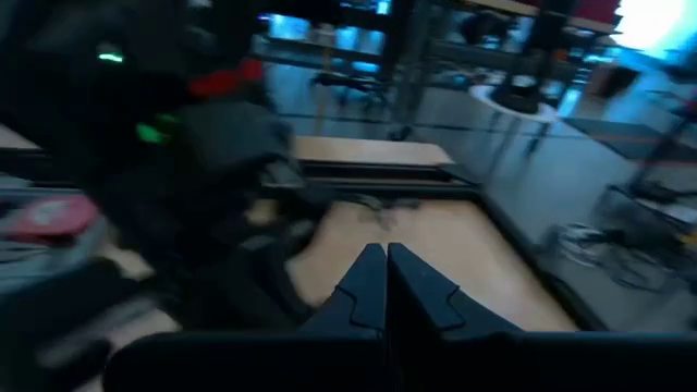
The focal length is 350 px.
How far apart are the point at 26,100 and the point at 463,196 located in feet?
1.686

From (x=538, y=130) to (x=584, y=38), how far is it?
0.846 metres

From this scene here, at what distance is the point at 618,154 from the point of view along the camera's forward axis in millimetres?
3287

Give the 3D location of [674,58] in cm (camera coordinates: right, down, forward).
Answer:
(312.2, -135.5, 342.1)

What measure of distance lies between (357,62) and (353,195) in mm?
2417

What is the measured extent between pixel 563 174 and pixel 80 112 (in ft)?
10.093

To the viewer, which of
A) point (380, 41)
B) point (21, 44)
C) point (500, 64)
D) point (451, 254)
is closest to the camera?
point (21, 44)

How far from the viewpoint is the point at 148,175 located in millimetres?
167

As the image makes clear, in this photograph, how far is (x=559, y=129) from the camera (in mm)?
3531

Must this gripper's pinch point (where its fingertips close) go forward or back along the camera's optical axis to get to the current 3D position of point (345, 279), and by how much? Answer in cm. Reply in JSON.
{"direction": "back", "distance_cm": 2.9}

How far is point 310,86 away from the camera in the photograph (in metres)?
2.870

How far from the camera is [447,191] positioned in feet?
1.779

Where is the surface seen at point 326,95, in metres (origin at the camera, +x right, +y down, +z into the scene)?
(-0.221, -0.812, 2.820)

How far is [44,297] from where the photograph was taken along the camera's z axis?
121 mm

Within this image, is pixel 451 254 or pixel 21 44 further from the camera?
pixel 451 254

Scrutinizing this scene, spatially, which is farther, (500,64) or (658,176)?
(658,176)

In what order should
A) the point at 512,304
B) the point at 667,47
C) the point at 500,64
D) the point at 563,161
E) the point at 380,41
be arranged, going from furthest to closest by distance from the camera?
the point at 667,47 → the point at 563,161 → the point at 380,41 → the point at 500,64 → the point at 512,304

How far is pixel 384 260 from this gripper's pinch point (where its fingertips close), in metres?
0.019

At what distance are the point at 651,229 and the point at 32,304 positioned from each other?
297.2 centimetres

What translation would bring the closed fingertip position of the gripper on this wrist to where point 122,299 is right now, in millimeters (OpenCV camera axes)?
(-104, 23, 33)

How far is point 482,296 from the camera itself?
0.400m

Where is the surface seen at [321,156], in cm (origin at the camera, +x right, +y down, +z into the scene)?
(-5.1, -6.6, 56.7)

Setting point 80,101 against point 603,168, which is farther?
point 603,168

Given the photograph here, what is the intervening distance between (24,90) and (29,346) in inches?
3.88

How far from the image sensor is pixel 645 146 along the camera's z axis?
11.346 feet

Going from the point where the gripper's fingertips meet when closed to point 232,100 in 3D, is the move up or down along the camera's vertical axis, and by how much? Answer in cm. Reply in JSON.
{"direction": "up", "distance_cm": 6.5}

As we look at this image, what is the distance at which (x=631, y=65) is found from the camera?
3745mm
